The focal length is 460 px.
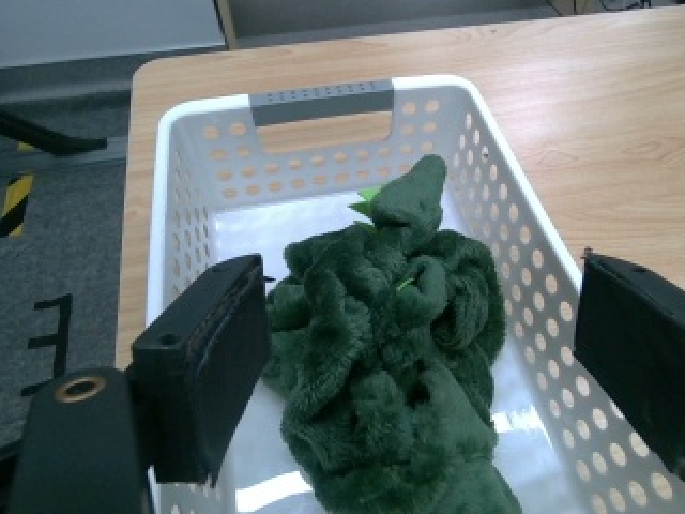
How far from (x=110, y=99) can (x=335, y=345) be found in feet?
4.589

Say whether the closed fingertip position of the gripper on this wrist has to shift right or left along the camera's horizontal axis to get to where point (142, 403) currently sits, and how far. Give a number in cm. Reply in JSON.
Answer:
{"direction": "left", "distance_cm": 4.6}

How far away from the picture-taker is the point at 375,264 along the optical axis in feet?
0.581

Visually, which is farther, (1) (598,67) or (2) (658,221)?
(1) (598,67)

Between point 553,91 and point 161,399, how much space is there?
40.0 centimetres

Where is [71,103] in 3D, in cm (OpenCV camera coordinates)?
(-73.4, -41.7, 130.1)

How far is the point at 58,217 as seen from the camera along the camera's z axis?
1.085m

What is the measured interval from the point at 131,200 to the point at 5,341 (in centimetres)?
81.5

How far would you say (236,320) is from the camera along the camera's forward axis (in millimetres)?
82

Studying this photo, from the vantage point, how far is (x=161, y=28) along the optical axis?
1.272 metres

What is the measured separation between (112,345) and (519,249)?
34.48 inches

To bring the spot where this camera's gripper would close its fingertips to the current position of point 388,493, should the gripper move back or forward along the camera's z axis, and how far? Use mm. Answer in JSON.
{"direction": "forward", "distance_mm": 43}

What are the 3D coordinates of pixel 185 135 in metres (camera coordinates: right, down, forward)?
(-0.083, -0.064, 0.251)

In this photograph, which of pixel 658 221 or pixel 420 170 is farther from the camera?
pixel 658 221

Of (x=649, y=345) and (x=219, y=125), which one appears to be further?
(x=219, y=125)

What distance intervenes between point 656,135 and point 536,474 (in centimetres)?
28.2

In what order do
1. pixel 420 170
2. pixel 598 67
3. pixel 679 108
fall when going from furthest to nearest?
pixel 598 67
pixel 679 108
pixel 420 170

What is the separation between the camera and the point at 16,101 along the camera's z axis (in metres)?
1.306

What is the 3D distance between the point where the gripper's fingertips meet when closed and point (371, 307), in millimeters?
53

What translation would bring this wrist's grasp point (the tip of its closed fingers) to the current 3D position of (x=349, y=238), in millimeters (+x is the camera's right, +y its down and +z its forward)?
(-15, -14, 75)

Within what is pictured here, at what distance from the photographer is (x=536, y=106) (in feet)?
1.193

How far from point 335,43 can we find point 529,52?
17.6 cm

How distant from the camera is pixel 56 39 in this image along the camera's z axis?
125.5 cm

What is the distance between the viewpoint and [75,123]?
1255 millimetres

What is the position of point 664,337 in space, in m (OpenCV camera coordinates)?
(0.052, 0.013, 0.072)

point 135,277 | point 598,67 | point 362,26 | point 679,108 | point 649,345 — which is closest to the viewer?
point 649,345

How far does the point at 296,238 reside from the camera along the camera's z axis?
28.6 cm
